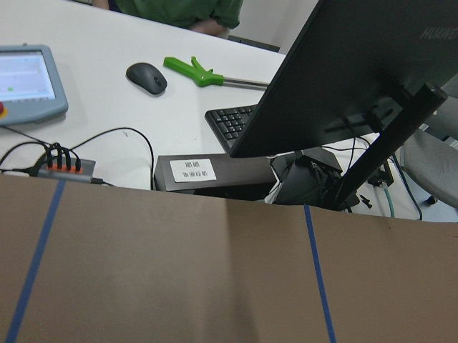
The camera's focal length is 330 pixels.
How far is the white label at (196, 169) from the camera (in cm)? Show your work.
Physical span ~ 7.6 cm
Edge pixels: (173, 171), (213, 169)
Span in pixels = sqrt((213 - 173)**2 + (171 - 169)**2) = 40 px
Depth = focal length * physical span / span in pixels = 330 * 7.6 / 40 = 62.7 cm
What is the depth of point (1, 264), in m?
0.391
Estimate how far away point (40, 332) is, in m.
0.363
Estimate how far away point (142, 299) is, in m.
0.416
